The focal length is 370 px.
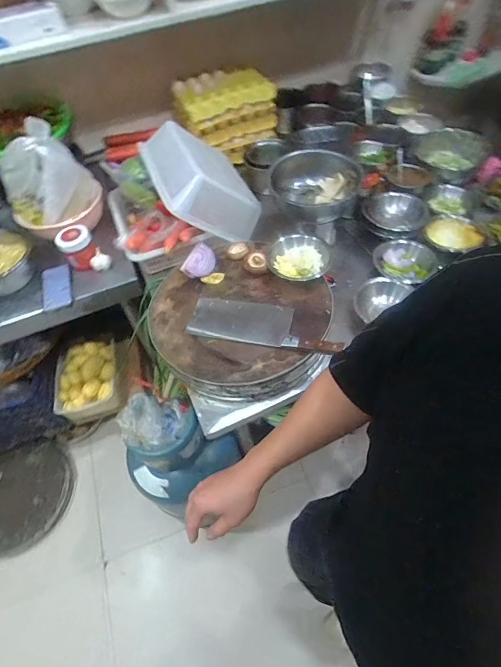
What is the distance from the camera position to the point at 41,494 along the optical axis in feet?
4.54

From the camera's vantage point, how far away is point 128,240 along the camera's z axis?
0.95 metres

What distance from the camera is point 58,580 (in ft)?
4.37

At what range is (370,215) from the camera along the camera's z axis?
103.0cm

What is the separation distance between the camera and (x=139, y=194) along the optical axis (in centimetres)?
110.5

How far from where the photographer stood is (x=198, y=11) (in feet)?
3.50

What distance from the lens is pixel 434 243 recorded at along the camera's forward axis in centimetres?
96.8

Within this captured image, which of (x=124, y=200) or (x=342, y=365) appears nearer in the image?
(x=342, y=365)

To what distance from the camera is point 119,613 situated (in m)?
1.30

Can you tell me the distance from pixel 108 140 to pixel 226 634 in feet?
5.66

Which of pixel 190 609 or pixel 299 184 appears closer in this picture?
pixel 299 184

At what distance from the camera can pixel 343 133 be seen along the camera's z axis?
119.6 cm

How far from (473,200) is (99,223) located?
3.607 feet

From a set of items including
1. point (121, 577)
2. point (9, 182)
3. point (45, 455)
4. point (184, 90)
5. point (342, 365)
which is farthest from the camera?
point (45, 455)

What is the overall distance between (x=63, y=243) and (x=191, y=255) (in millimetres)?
393

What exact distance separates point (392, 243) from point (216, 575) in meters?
1.23

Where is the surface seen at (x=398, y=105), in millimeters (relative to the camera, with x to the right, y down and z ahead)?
(518, -799, 1304)

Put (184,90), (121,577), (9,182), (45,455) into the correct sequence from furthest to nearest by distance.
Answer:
(45,455) → (121,577) → (184,90) → (9,182)

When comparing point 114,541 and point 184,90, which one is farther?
point 114,541

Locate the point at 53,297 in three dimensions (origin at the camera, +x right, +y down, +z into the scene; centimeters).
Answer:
(-53.5, -9.8, 101.1)

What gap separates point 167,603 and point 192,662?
187 mm

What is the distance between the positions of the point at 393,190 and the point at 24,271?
3.483 ft

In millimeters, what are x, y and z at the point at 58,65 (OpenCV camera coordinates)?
(-599, -838, 1160)
